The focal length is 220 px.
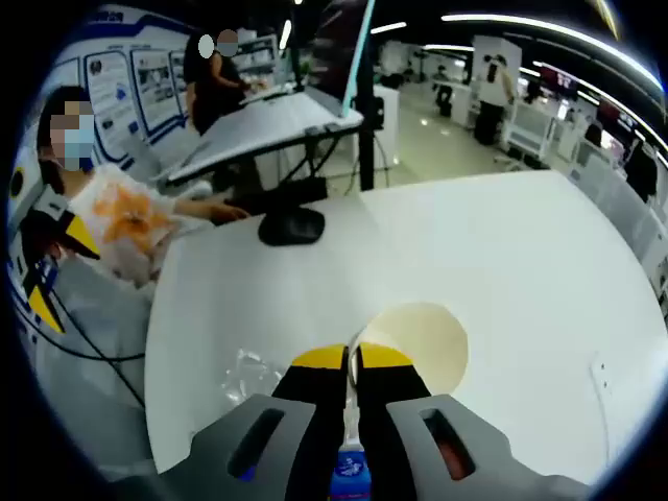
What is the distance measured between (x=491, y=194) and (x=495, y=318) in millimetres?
281

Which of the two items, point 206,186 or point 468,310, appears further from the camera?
point 206,186

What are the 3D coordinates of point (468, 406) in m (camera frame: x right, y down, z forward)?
(0.117, 0.154, 0.142)

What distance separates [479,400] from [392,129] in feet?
6.080

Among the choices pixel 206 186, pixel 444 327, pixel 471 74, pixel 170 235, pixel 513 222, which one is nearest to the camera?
pixel 444 327

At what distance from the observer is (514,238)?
0.286 metres

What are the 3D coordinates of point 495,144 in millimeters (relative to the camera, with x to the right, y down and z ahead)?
(2079, -1377, 2301)

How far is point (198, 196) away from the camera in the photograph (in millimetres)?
668

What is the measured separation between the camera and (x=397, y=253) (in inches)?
11.04

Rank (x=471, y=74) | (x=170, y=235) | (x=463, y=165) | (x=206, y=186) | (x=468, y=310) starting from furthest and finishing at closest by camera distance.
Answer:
(x=471, y=74), (x=463, y=165), (x=206, y=186), (x=170, y=235), (x=468, y=310)

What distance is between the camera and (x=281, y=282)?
0.256 m

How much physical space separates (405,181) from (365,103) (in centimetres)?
160.8

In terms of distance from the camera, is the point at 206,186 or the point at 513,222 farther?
the point at 206,186

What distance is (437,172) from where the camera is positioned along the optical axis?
1.938 m

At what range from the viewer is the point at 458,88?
8.512 feet

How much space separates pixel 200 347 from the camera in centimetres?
19.4

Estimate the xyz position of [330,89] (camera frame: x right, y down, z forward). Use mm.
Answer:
(-21, -225, 264)

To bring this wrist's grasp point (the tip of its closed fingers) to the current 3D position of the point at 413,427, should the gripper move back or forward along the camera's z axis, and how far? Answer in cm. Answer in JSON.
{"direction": "back", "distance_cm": 8.5}

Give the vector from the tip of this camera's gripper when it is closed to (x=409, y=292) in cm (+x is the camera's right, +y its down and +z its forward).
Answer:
(6.2, 0.0, 11.1)

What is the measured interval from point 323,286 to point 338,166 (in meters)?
1.870

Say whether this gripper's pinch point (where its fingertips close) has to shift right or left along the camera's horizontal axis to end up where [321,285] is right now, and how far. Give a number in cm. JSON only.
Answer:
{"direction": "left", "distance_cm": 3.7}

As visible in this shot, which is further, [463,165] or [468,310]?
[463,165]

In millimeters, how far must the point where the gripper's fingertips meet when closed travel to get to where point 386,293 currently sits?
117

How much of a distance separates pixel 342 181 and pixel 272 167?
0.589 meters

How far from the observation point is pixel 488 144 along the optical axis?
236.3 centimetres

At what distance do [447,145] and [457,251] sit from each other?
2.793m

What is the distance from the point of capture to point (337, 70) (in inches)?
9.09
